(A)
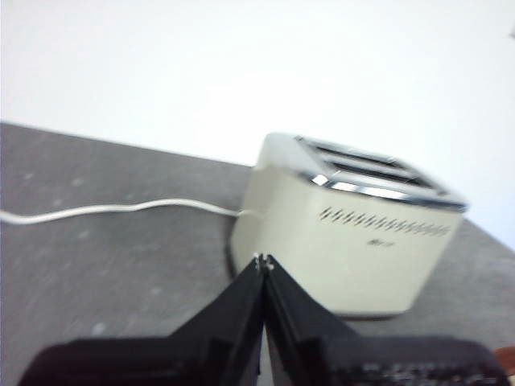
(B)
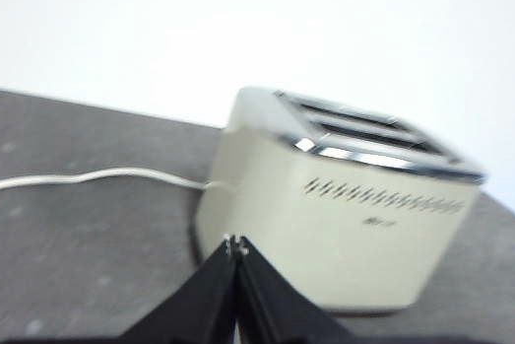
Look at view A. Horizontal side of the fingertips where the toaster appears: right
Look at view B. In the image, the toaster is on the right.
